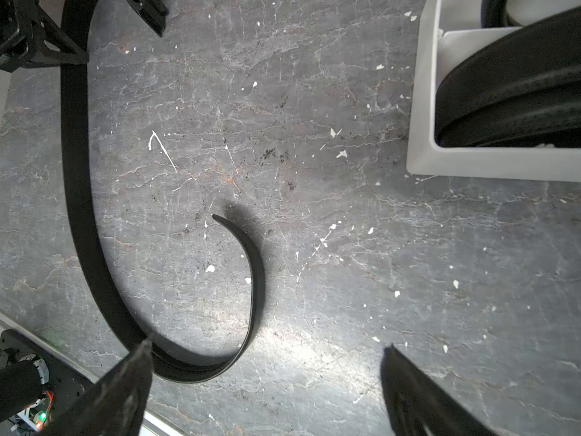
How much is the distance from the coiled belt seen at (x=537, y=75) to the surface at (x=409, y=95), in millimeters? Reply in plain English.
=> Straight-line distance, the coiled belt seen at (x=537, y=75) to the surface at (x=409, y=95): 133 millimeters.
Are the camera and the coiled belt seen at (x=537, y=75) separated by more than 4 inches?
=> yes
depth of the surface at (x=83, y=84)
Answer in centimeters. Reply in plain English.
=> Measured from the camera, the surface at (x=83, y=84) is 35.5 centimeters away.
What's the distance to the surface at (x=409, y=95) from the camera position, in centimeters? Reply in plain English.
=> From where the picture was taken, the surface at (x=409, y=95) is about 25.9 centimeters away.
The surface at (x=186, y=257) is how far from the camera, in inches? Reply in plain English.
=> The range from the camera to the surface at (x=186, y=257) is 12.0 inches.
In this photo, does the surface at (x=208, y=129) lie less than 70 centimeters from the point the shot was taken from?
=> yes
